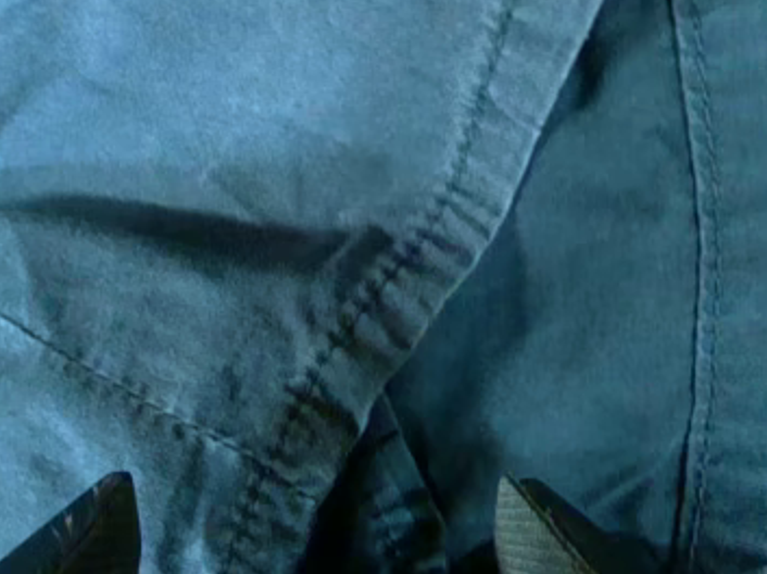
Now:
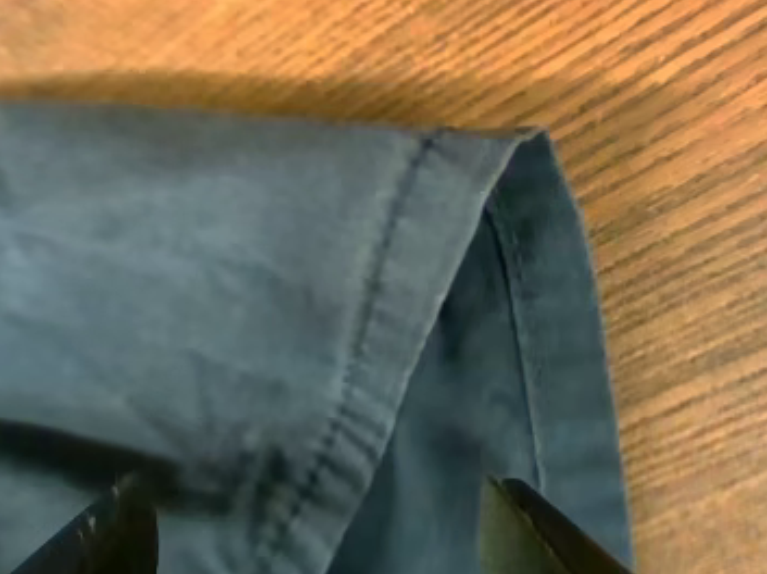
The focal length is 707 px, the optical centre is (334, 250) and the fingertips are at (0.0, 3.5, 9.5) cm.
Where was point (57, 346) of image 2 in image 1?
[141, 116]
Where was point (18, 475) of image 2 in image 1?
[97, 237]
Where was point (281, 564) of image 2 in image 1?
[368, 322]
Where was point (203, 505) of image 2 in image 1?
[288, 265]
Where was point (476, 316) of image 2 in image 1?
[627, 44]
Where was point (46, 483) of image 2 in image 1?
[124, 244]
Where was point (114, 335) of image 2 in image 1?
[202, 100]
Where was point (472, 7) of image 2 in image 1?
out of view
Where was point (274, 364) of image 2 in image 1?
[379, 132]
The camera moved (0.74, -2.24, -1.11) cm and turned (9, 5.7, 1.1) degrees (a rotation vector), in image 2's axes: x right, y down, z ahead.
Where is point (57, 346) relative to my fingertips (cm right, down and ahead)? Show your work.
Match in image 1: (141, 116)
Lens distortion: small
With the camera's turn undone = (141, 116) rotated by (-9, -5.7, -1.1) degrees = (65, 231)
Disparity in y = 231 - 346 = -115 px
Pixels from centre = 231 - 250 = -19 px
Depth = (focal length * move down - pixels from centre * move ahead) / disparity = (707 * (-2.24) - (-19) * (-1.11)) / (-115) = (-1583.68 - 21.09) / (-115) = -1604.77 / (-115) = 14.0 cm
Right of the camera = (x - centre x) * depth / focal length = (57 - 334) * 14.0 / 707 = -5.5 cm
Down from the camera = (y - centre y) * depth / focal length = (346 - 250) * 14.0 / 707 = 1.9 cm
Offset = (right, down, depth) - fingertips = (-5.5, 1.9, 14.0) - (0.0, 3.5, 9.5) = (-5.5, -1.6, 4.5) cm
Would closing now pinch that exact spot? no
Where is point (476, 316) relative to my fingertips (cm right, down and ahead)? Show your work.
Match in image 1: (627, 44)
Lens distortion: small
With the camera's turn undone = (627, 44) rotated by (-9, -5.7, -1.1) degrees = (537, 161)
Disparity in y = 161 - 316 = -155 px
Pixels from centre = 161 - 250 = -89 px
Depth = (focal length * move down - pixels from centre * move ahead) / disparity = (707 * (-2.24) - (-89) * (-1.11)) / (-155) = (-1583.68 - 98.79) / (-155) = -1682.47 / (-155) = 10.9 cm
Right of the camera = (x - centre x) * depth / focal length = (476 - 334) * 10.9 / 707 = 2.2 cm
Down from the camera = (y - centre y) * depth / focal length = (316 - 250) * 10.9 / 707 = 1.0 cm
Offset = (right, down, depth) - fingertips = (2.2, 1.0, 10.9) - (0.0, 3.5, 9.5) = (2.2, -2.5, 1.4) cm
Would closing now pinch that exact spot? no
